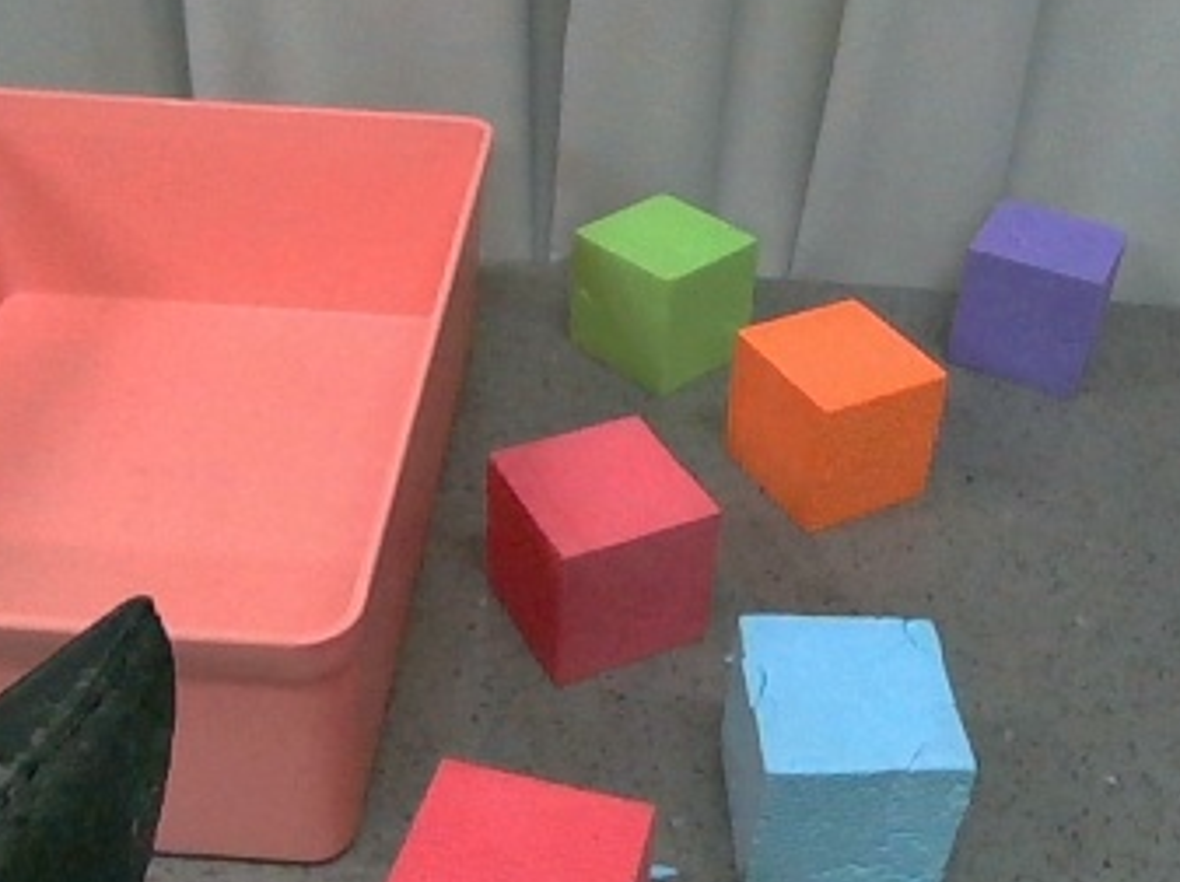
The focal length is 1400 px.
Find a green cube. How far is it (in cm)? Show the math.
Position in the image: (663, 271)
Edges: (572, 294), (751, 294)
Apparent size = 751 - 572 = 179 px
Physical size ≈ 8.3 cm
Depth = focal length × physical size / apparent size = 1400 × 8.3 / 179 = 64.9 cm
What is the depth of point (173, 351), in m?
0.637
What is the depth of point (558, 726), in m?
0.468
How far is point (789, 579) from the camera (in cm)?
53.8
